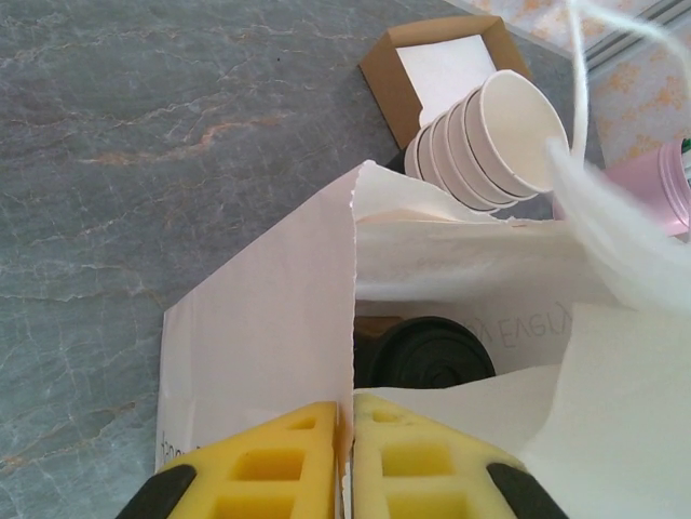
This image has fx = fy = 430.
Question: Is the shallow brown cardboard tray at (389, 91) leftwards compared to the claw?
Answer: No.

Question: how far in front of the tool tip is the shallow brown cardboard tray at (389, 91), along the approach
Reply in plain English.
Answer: Counting only the direction the gripper points, the shallow brown cardboard tray at (389, 91) is ahead of the jaw tips by 41 cm.

